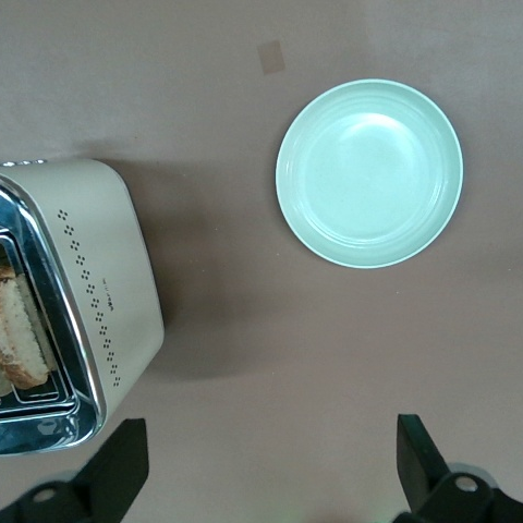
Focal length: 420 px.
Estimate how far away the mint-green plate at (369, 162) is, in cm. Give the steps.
Physical span ~ 19.9 cm
Opposite edges: (302, 241), (436, 107)
Span in pixels = sqrt((436 - 302)**2 + (241 - 107)**2) = 190 px
Distance from the camera = focal length * physical span / span in pixels = 420 * 19.9 / 190 = 44.0 cm
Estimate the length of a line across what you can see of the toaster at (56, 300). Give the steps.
Physical span ~ 26.0 cm
Opposite edges: (56, 161), (56, 449)
Span in pixels = 449 - 161 = 288 px
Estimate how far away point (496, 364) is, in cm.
54.3
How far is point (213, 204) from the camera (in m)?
0.487
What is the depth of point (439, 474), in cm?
11.3
